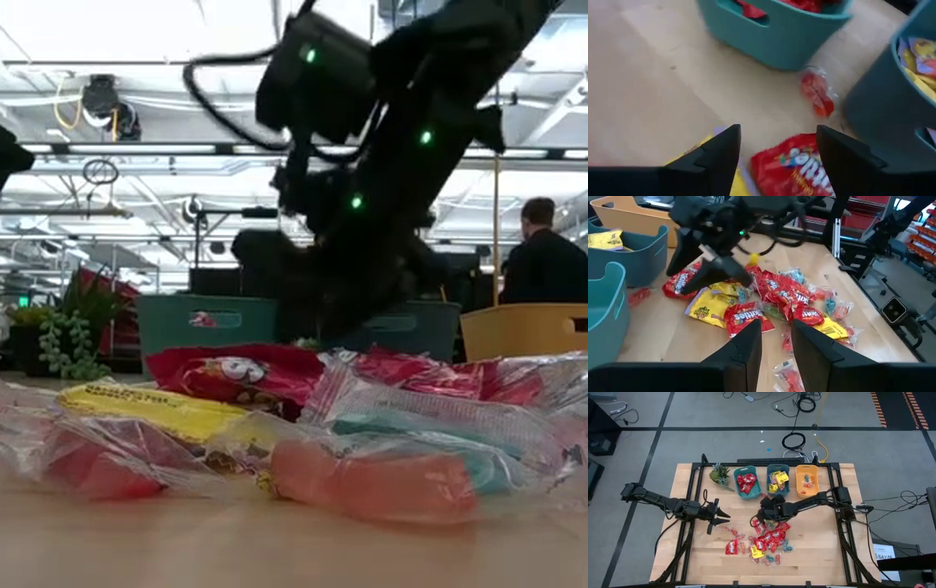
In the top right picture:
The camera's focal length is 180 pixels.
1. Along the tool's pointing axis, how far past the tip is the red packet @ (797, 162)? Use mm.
6 mm
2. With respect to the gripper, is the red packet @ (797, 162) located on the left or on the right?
right
